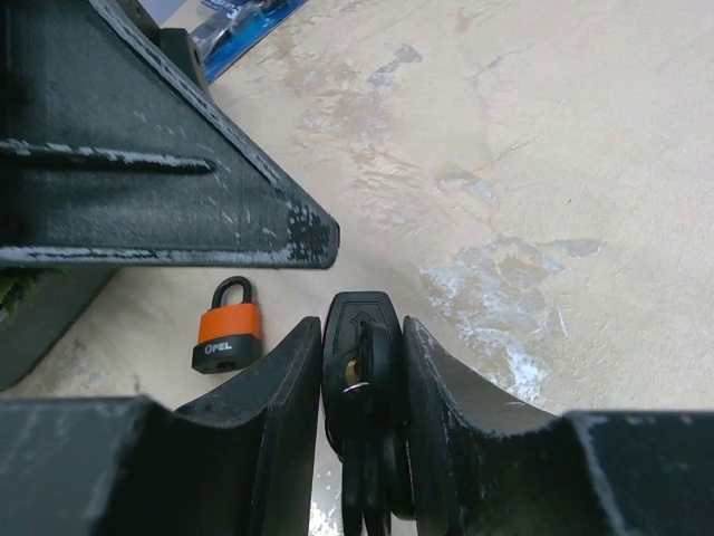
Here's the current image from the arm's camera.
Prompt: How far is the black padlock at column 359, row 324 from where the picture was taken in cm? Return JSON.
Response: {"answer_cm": 14.5}

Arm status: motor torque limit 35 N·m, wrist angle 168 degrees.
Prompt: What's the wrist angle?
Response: The wrist angle is 168 degrees.

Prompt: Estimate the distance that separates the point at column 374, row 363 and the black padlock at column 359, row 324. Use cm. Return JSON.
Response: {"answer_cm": 2.2}

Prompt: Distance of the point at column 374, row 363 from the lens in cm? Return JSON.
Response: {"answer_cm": 12.5}

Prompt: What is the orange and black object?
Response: A padlock

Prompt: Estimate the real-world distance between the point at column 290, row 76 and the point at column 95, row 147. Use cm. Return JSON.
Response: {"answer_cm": 38.3}

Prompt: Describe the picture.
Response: A black gripper holds a glossy black object over a worn, cream-coloured surface, with an orange and black padlock lying nearby.

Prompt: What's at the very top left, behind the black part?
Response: Something in blue and clear plastic

